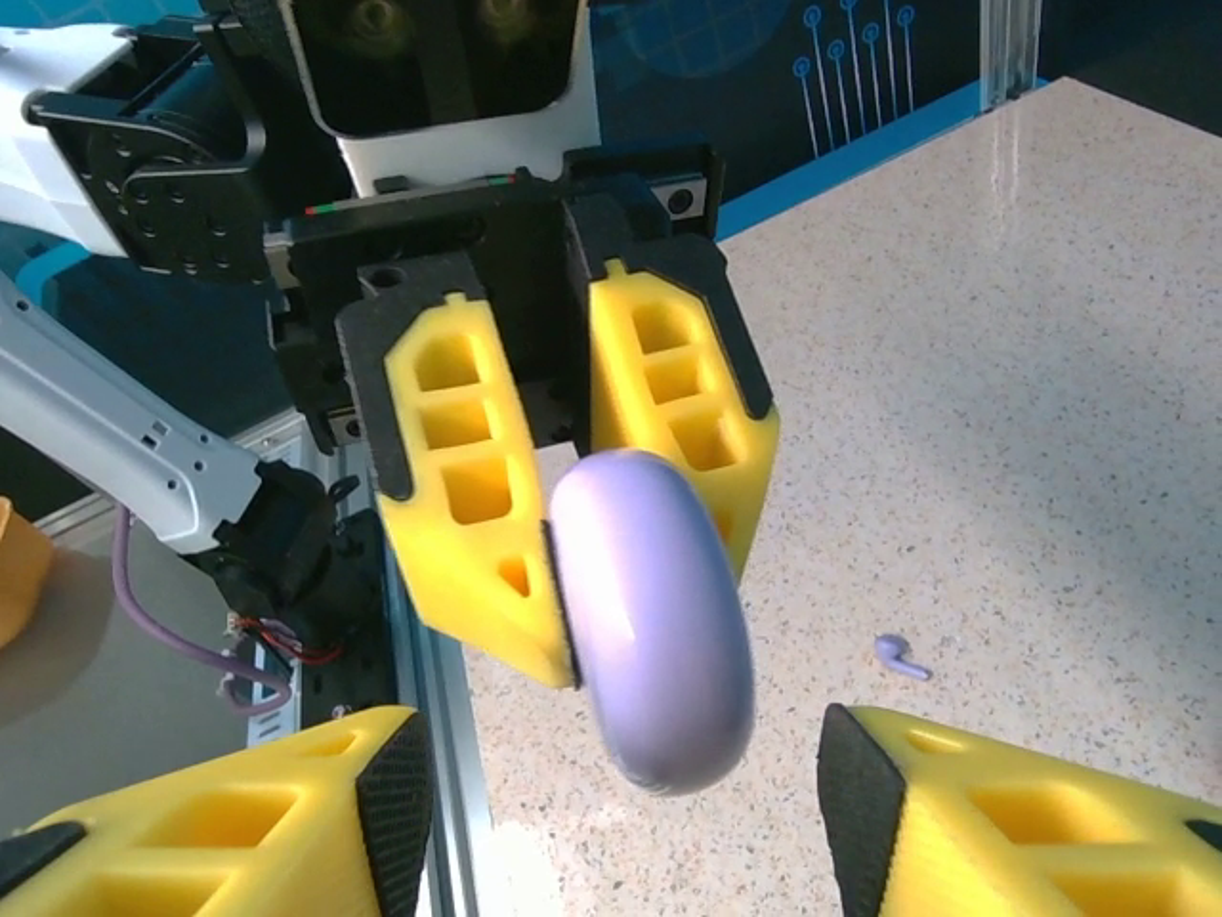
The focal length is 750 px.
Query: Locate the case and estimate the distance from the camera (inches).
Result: (653, 614), 3.7 inches
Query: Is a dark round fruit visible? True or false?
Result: false
